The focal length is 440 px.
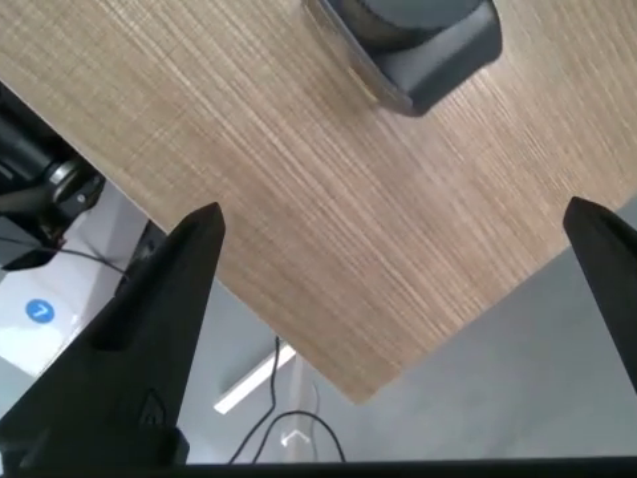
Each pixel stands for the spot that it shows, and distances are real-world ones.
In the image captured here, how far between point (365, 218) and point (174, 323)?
0.148 metres

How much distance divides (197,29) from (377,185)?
0.110 meters

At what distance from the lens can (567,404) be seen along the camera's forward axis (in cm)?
120.9

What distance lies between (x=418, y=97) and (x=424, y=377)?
117.5 centimetres

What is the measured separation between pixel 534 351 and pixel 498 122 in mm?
1129

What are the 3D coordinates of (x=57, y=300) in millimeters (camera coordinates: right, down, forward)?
(-458, 110, 813)

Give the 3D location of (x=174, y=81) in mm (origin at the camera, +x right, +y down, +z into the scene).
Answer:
(-66, -73, 209)

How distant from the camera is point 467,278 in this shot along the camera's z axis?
0.240 m

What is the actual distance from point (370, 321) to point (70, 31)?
0.673 ft

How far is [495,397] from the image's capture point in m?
1.201

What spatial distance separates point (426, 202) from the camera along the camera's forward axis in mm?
225

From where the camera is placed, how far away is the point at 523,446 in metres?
1.261

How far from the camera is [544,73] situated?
20.1 cm

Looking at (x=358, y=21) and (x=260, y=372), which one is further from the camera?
(x=260, y=372)

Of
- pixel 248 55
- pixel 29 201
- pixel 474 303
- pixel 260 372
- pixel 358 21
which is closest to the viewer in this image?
pixel 358 21

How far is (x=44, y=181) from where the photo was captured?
2.597ft

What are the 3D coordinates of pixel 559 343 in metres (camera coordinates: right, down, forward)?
(0.667, 0.289, 1.140)

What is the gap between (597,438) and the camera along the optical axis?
1252 millimetres

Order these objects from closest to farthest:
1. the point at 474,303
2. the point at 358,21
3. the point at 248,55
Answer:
the point at 358,21 → the point at 248,55 → the point at 474,303

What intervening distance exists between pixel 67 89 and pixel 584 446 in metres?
1.587

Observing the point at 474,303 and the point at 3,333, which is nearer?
the point at 474,303

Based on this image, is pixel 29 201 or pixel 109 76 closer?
pixel 109 76

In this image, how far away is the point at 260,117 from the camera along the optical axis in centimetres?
21.3
